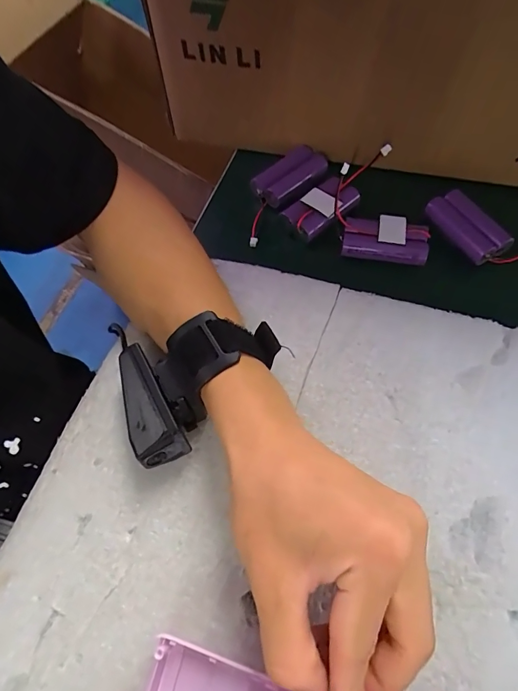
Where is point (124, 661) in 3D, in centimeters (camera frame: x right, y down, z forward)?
(-6.6, 15.5, 19.6)

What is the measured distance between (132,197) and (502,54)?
0.230 meters

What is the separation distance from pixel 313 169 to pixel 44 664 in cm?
38.6

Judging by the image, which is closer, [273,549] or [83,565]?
[273,549]

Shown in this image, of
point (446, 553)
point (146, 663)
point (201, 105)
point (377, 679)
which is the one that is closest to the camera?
point (377, 679)

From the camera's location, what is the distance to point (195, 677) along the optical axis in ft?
0.617

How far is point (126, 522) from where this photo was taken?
226 millimetres

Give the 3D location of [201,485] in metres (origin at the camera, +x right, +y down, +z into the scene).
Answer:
(-0.034, 0.082, 0.236)

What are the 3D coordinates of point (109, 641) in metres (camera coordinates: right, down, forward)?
(-0.074, 0.147, 0.200)

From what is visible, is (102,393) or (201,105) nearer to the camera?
(102,393)

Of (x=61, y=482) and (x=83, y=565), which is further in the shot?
(x=61, y=482)

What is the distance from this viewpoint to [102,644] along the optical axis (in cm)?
19.9

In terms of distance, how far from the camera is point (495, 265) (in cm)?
31.9

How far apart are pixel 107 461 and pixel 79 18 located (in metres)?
0.828

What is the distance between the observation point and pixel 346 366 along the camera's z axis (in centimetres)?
26.9

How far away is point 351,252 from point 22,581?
0.302m

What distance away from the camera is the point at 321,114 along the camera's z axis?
14.83 inches

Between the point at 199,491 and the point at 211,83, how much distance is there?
334mm

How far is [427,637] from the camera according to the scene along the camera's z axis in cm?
15.7

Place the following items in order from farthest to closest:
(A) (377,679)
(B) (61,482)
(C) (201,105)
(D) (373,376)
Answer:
(C) (201,105)
(D) (373,376)
(B) (61,482)
(A) (377,679)

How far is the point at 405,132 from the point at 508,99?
87 millimetres

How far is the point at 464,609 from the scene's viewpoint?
0.202 meters

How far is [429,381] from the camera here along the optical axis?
0.860ft
